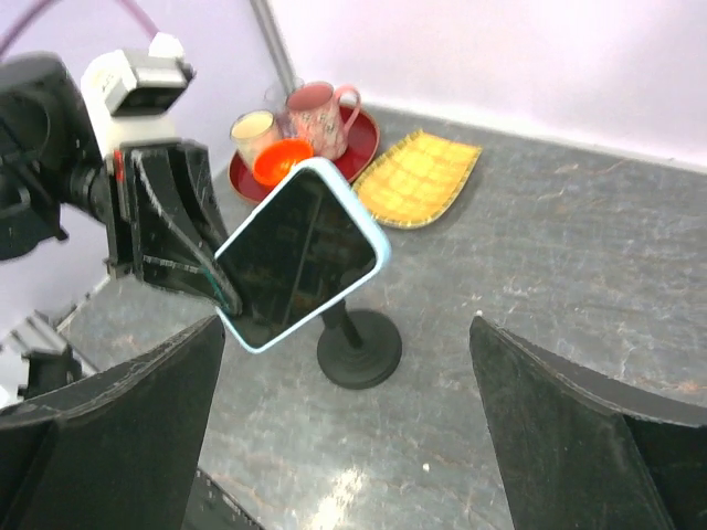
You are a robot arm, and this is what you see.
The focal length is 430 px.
Input: Determine the physical width of the black phone stand at (x=359, y=348).
Output: 109 mm.
Input: Which sits in front relative to the camera, the black phone stand at (x=359, y=348) or the yellow basket dish at (x=413, y=182)?
Output: The black phone stand.
